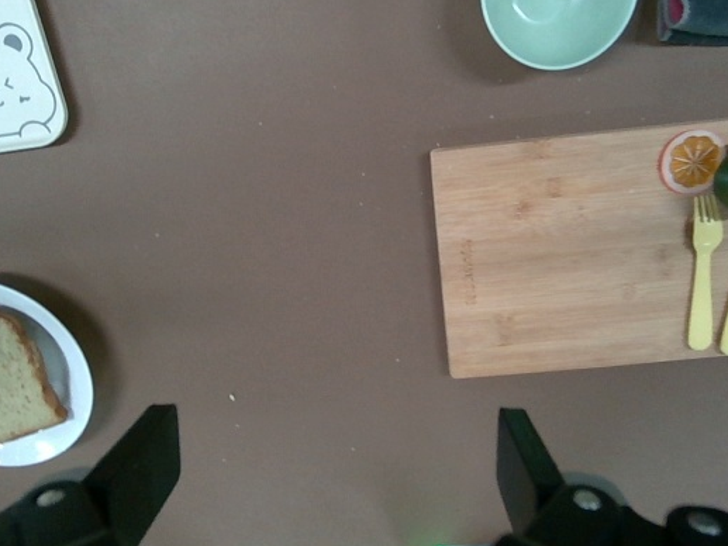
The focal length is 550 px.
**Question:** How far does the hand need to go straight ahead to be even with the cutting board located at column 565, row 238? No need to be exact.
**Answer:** 35 centimetres

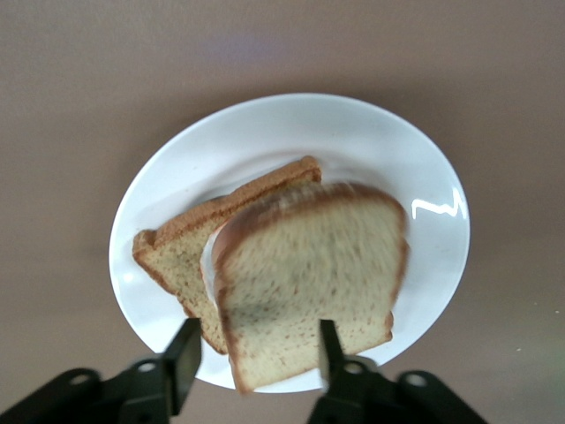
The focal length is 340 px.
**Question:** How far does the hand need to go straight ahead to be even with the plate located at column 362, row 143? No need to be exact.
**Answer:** 3 centimetres

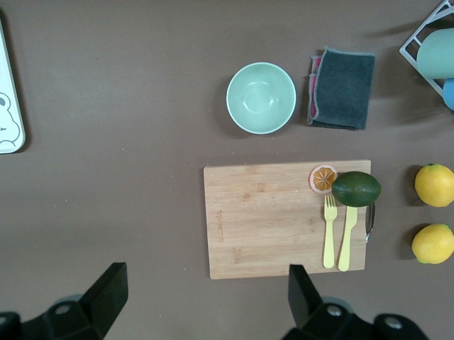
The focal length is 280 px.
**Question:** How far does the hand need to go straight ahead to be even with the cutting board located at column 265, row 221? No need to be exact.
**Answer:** 38 centimetres

